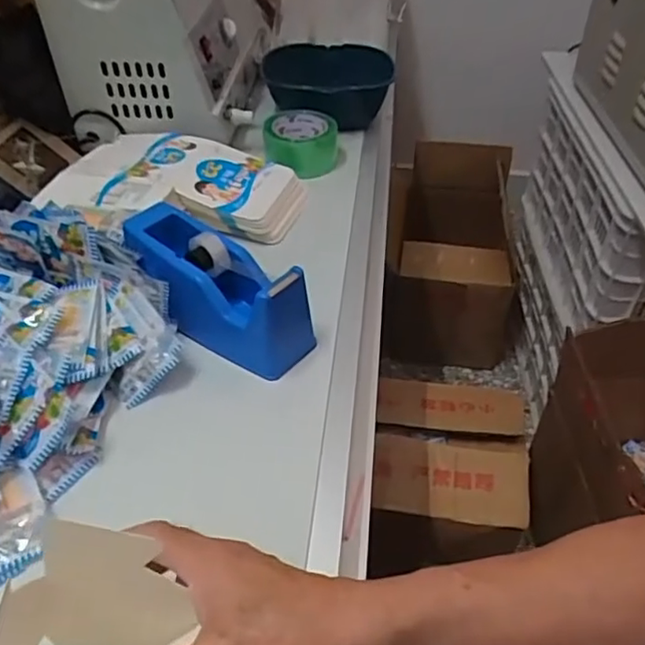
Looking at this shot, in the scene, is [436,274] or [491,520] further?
[436,274]

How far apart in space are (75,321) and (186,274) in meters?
0.11

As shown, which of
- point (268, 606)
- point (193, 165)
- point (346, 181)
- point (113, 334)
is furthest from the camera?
point (346, 181)

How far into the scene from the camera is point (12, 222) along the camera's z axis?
23.10 inches

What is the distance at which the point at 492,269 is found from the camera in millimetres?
1413

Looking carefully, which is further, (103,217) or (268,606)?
(103,217)

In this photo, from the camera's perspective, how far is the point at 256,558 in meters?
0.34

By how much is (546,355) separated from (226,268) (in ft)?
3.17

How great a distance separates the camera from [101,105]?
0.88 m

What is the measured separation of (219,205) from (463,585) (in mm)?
544

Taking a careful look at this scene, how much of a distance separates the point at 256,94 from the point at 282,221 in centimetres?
38.6

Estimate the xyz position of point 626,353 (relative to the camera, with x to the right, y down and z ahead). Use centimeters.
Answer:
(54.8, 5.6, 108.0)

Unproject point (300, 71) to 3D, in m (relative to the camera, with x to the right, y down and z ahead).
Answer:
(-0.036, -0.427, 1.057)

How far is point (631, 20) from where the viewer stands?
1.11m

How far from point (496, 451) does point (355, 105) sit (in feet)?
2.00

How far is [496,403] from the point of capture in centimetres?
107.3

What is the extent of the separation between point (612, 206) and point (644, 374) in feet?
1.11

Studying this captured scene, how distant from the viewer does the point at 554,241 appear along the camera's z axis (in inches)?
52.71

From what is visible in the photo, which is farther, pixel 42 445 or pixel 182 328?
pixel 182 328

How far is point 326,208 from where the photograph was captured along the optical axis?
2.711 feet

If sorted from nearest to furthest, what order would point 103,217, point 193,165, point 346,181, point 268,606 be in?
point 268,606 → point 103,217 → point 193,165 → point 346,181

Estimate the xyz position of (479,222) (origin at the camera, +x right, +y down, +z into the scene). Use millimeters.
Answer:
(428, -273, 1657)

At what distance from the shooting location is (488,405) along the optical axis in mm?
1060
